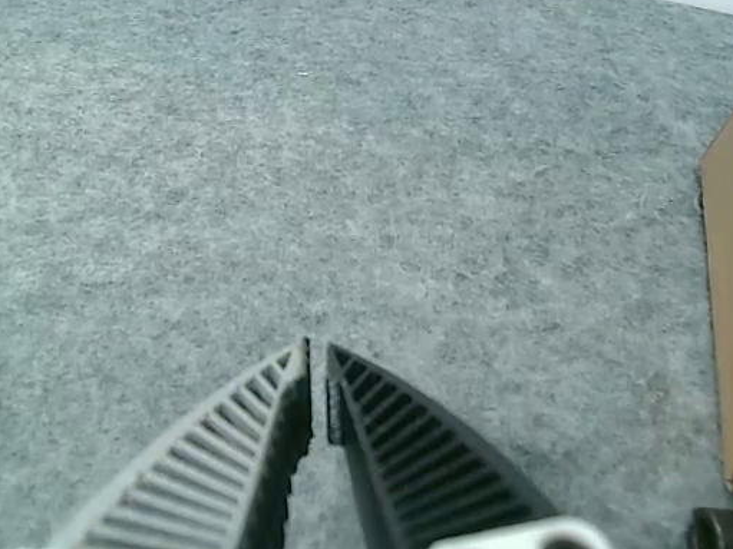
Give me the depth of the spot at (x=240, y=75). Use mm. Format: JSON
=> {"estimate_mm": 309}
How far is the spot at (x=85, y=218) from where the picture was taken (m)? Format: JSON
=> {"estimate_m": 0.251}
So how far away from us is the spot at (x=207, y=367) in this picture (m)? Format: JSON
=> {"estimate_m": 0.219}
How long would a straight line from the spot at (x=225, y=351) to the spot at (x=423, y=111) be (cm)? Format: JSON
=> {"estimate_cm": 15.3}
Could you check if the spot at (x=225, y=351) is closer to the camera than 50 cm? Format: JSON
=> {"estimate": true}
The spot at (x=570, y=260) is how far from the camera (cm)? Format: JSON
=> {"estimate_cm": 25.7}
